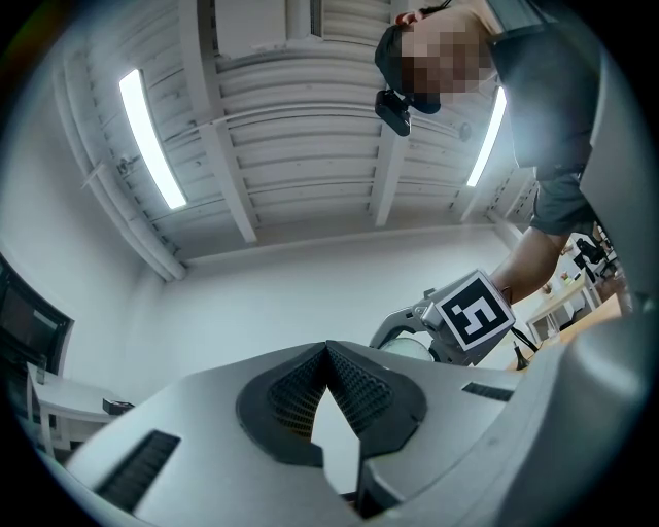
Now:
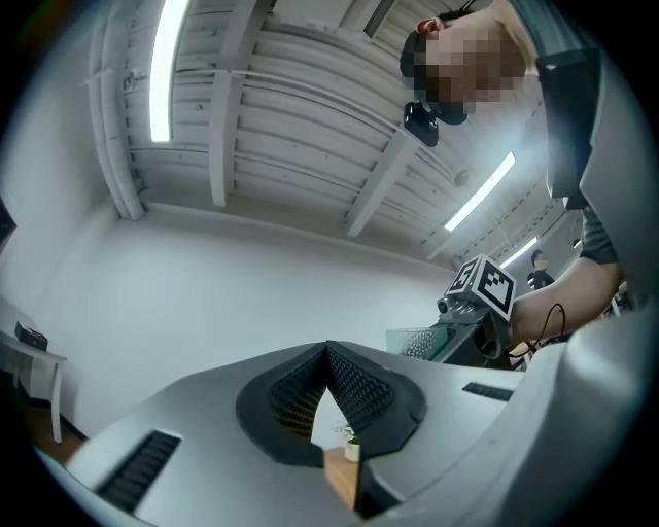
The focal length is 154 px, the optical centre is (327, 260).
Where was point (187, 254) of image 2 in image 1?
[239, 292]
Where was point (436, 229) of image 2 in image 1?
[459, 188]
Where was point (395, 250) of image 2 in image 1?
[427, 224]
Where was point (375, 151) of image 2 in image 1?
[373, 138]
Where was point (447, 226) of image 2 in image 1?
[469, 183]
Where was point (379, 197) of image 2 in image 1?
[393, 179]
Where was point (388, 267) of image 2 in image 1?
[426, 243]
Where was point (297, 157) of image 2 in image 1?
[303, 173]
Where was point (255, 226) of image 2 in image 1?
[290, 248]
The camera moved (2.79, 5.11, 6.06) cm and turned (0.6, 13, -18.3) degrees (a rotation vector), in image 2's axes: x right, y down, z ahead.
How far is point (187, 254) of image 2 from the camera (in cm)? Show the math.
Match in image 1: (239, 292)
Lens distortion: too large to triangulate
Estimated depth ≈ 118.6 cm
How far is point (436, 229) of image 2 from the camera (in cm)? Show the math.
Match in image 1: (459, 188)
Lens distortion: too large to triangulate
Estimated depth ≈ 228.0 cm
